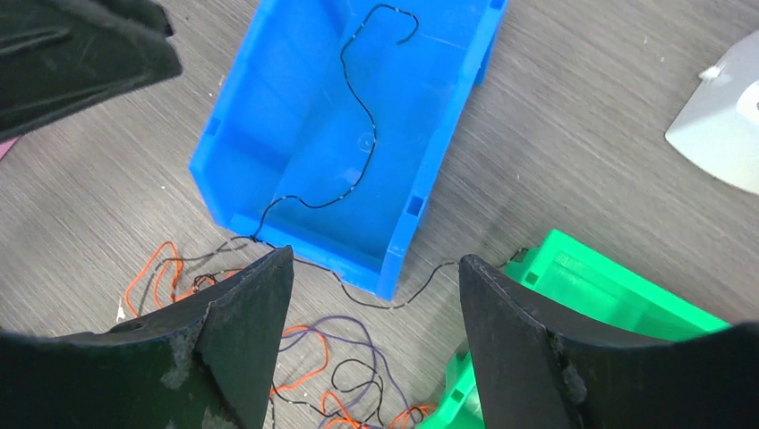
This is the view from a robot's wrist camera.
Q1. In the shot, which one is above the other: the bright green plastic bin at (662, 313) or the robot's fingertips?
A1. the robot's fingertips

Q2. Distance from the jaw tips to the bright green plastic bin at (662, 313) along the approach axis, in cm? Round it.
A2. 3 cm

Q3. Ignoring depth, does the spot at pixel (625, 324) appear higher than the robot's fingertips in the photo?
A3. no

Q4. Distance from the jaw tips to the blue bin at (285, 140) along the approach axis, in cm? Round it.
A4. 18 cm

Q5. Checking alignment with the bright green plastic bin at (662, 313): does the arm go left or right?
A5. right

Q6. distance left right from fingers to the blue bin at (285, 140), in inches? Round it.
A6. left by 3 in

